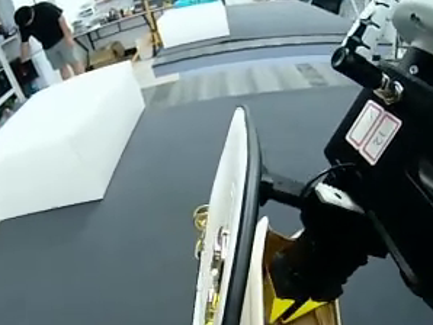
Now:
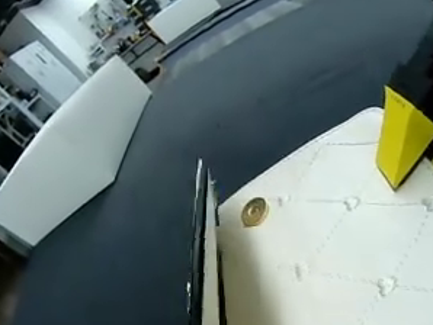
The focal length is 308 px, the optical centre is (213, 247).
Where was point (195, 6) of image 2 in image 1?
[206, 21]
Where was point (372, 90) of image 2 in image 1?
hidden
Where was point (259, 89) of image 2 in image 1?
hidden
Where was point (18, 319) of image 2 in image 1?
out of view
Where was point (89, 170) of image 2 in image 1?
[82, 181]
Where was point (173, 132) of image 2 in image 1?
[168, 176]
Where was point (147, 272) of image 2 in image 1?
[141, 310]
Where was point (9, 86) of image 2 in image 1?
out of view
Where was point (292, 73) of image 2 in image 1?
[287, 172]
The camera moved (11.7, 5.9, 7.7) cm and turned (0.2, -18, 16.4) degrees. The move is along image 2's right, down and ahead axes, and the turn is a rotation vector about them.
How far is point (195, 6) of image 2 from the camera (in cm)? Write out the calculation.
In image 1: (206, 21)
Lens distortion: too large to triangulate
Depth by eye ≈ 110.2 cm
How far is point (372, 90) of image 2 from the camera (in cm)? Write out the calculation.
In image 1: hidden, so can't triangulate
Depth by eye ≈ 24.0 cm
